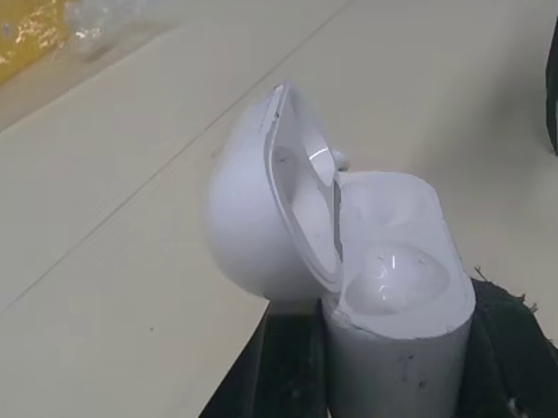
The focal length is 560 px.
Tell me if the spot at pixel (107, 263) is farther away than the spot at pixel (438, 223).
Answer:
Yes.
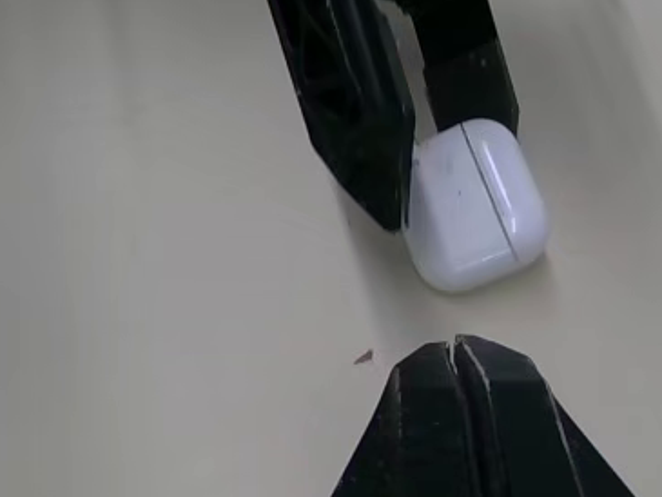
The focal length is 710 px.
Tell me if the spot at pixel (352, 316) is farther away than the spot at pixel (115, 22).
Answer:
No.
